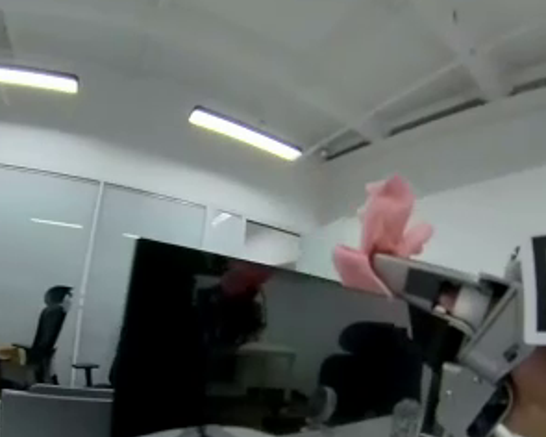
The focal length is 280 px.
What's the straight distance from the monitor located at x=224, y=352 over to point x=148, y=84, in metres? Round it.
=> 3.45 m.
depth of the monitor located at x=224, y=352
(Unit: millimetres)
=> 262 mm.
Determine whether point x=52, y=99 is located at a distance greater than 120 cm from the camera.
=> Yes.
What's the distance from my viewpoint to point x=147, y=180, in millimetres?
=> 2739 mm.
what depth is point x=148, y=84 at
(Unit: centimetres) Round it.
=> 296 cm.
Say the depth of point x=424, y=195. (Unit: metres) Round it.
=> 3.01 m.
